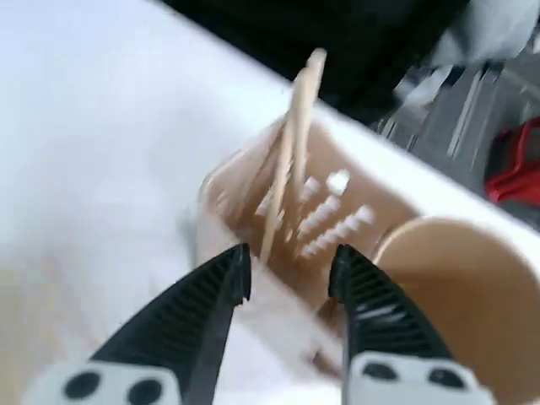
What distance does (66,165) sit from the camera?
12.11 inches

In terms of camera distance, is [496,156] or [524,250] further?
[496,156]

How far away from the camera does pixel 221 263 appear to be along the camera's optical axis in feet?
0.394

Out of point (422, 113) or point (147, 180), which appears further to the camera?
point (422, 113)

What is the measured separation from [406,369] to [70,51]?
369 mm

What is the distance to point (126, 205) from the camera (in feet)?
1.009

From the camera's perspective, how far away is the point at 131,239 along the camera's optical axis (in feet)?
0.983

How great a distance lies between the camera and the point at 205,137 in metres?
0.342

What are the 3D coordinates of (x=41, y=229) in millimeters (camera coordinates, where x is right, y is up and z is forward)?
(-167, -25, 288)

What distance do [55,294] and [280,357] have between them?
0.170 meters

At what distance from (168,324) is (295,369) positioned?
227 millimetres

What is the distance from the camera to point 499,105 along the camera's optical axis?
153.3 centimetres

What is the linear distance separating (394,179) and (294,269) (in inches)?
5.39

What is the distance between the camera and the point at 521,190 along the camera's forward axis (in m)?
1.315

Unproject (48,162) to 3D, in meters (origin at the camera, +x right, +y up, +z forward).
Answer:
(-0.172, 0.028, 0.306)

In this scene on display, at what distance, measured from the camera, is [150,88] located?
34.6cm

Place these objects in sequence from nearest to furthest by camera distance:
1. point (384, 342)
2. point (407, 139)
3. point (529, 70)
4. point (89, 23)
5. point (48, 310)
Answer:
point (384, 342)
point (48, 310)
point (89, 23)
point (407, 139)
point (529, 70)

